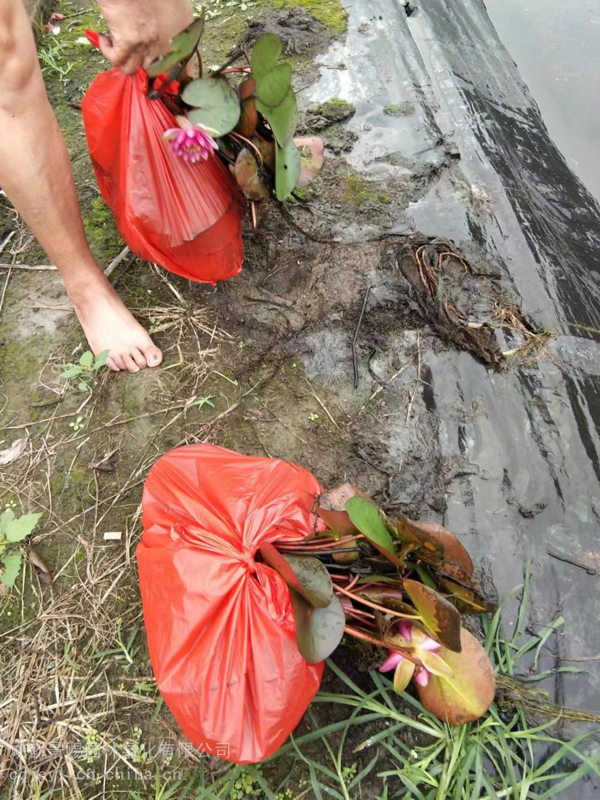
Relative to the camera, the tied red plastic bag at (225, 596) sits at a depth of 902 mm.
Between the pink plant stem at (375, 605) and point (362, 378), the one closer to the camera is the pink plant stem at (375, 605).
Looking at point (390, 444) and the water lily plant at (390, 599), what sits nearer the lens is the water lily plant at (390, 599).
